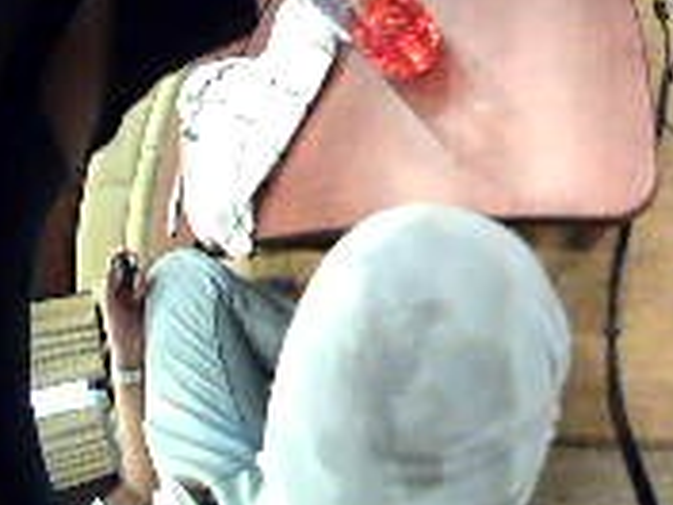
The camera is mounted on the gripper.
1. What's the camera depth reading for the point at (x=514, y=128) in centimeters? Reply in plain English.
The estimated depth of the point at (x=514, y=128) from the camera is 18.7 centimeters.
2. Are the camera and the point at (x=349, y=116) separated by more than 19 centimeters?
Yes
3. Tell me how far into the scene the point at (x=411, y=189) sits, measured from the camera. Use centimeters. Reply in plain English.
Along the camera's viewing axis, the point at (x=411, y=189) is 23.4 centimeters out.
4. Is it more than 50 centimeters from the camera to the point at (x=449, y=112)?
No
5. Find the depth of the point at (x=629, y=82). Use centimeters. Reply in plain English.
The depth at the point at (x=629, y=82) is 13.0 centimeters.
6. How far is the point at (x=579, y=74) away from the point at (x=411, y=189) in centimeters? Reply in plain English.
The distance of the point at (x=579, y=74) from the point at (x=411, y=189) is about 15.6 centimeters.
